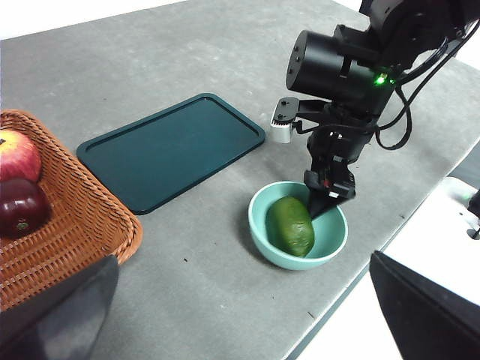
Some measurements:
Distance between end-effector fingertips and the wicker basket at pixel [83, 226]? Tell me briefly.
About 353 mm straight-line.
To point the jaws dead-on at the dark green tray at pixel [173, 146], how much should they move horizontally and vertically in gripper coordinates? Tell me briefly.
Move 116 mm left and 69 mm down.
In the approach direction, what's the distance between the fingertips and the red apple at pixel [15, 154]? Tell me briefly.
279 mm along the approach axis.
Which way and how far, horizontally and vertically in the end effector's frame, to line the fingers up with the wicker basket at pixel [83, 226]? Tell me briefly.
The gripper should go 197 mm left and 126 mm down.
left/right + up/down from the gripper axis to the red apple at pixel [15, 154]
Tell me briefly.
Move 269 mm left and 40 mm down.
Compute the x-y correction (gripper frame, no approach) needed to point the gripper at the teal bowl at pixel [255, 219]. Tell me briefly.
Shift 12 mm right and 131 mm down.
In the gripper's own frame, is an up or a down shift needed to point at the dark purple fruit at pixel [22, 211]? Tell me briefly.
Move down.
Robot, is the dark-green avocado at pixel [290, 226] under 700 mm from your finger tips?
yes
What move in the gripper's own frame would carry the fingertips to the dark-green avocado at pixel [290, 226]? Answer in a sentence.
The gripper should go 53 mm right, 124 mm down and 258 mm forward.
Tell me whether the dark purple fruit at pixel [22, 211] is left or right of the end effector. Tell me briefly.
Left!
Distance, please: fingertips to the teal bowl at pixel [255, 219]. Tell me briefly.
319 mm away.
